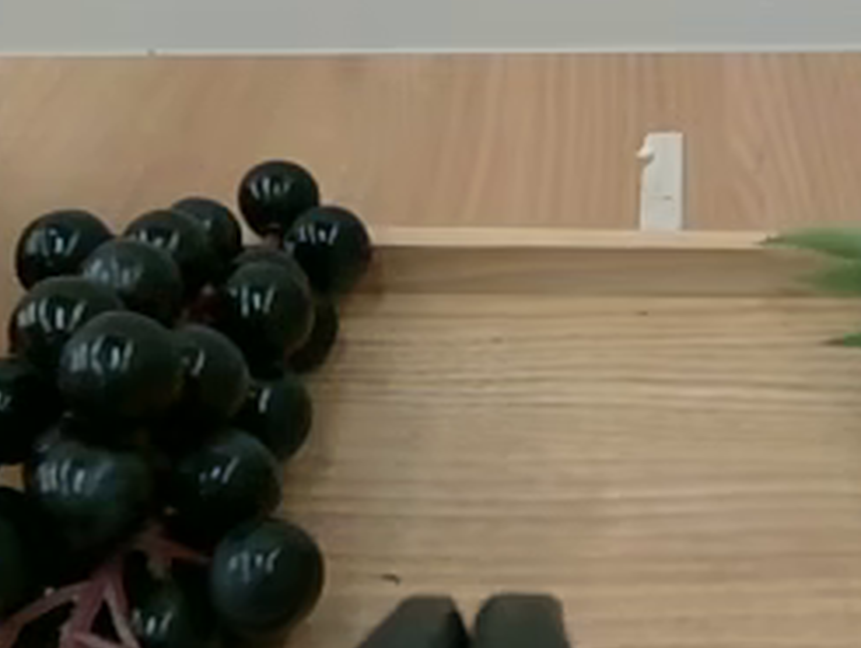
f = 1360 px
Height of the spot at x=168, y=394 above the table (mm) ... 64
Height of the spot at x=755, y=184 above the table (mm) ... 0
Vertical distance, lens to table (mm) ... 217
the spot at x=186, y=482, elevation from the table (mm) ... 47
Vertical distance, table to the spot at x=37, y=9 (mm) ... 17
